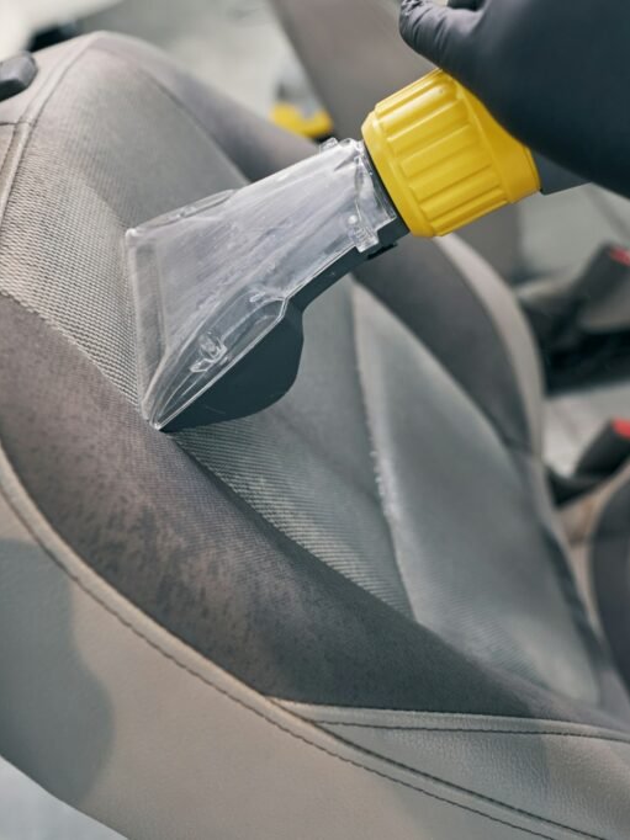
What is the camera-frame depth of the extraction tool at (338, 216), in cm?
41.6
